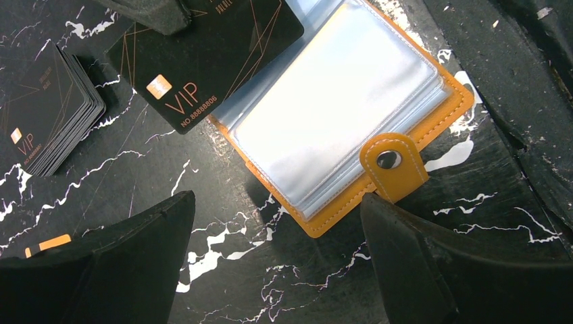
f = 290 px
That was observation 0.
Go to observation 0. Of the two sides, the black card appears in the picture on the left.
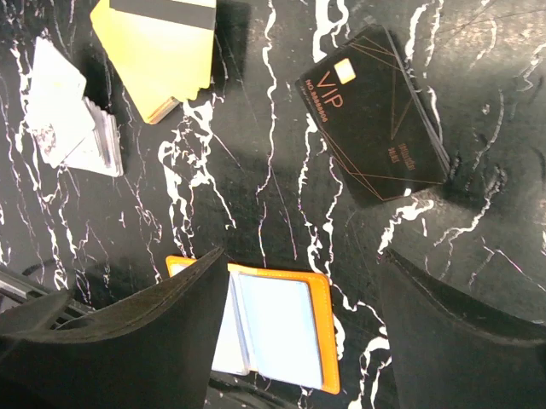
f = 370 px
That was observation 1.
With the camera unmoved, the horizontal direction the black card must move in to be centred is left.
